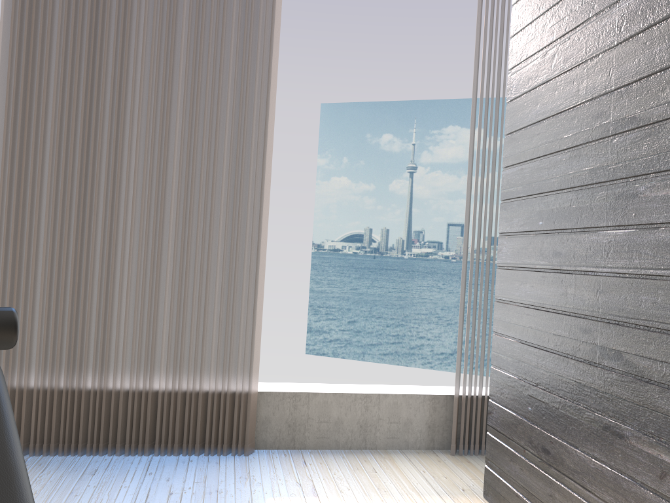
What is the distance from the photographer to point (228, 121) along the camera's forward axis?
2.50m

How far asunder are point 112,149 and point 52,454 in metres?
1.28

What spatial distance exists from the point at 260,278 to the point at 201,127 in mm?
698

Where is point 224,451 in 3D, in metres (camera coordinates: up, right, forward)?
(-0.86, -0.48, 2.50)

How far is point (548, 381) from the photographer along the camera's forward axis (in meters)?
1.83

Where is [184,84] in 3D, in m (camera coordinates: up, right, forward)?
(0.71, -0.64, 2.47)

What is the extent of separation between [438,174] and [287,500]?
3048cm

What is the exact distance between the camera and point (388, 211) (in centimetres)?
3247

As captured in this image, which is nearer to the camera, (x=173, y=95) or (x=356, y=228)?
(x=173, y=95)

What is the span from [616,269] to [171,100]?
1.84 m

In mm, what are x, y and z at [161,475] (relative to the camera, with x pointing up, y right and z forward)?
(-867, -671, 2251)

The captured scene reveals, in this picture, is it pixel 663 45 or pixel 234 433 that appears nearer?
pixel 663 45

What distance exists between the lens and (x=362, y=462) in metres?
2.52

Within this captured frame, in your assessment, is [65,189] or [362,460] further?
[362,460]

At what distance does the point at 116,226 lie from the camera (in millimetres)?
2418

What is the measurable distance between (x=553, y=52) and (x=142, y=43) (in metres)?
1.63

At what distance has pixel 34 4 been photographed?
2.36 metres

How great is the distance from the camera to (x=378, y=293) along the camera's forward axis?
3251 cm

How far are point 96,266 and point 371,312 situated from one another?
3055 centimetres

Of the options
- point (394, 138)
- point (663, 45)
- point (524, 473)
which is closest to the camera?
point (663, 45)

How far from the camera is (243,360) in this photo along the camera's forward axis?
8.26 ft

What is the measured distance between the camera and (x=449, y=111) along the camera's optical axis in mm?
31504

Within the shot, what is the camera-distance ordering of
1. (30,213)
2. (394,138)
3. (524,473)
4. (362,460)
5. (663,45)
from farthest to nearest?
(394,138)
(362,460)
(30,213)
(524,473)
(663,45)
